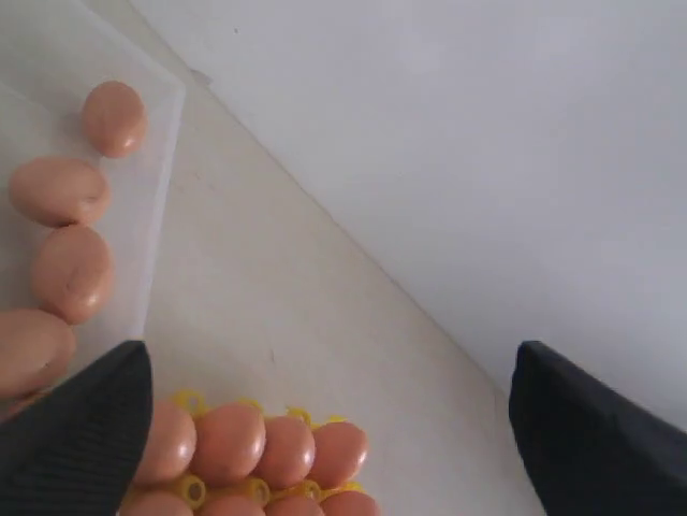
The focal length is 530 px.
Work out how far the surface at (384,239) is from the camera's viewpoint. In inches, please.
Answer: Around 25.3 inches
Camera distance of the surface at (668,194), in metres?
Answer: Around 0.533 metres
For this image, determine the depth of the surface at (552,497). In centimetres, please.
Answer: Around 10.0 centimetres
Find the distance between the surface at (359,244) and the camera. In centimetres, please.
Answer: Around 65.6 centimetres
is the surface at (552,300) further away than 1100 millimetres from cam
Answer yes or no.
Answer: No
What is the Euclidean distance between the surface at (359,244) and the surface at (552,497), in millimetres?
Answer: Around 557 millimetres
